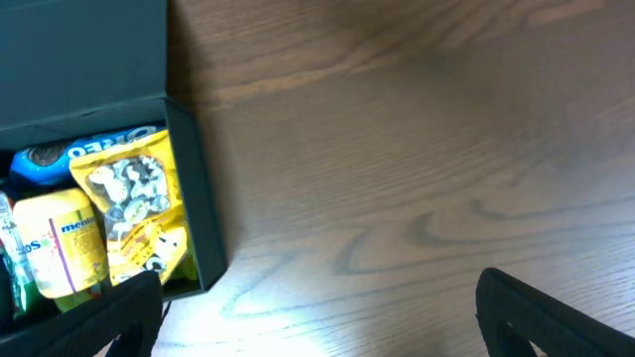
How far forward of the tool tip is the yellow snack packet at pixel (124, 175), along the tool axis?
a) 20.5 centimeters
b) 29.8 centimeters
a
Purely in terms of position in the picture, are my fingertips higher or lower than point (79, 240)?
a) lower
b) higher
a
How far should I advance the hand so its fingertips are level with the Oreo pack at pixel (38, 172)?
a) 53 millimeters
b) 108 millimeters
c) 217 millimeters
c
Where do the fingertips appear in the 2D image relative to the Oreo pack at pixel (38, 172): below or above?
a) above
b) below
b
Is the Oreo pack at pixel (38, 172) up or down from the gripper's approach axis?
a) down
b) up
a
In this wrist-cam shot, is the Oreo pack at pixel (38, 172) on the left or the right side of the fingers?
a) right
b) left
b
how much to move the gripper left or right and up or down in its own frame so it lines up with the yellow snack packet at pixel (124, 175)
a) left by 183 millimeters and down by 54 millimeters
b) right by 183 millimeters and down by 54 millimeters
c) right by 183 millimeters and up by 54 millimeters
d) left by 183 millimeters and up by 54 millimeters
a
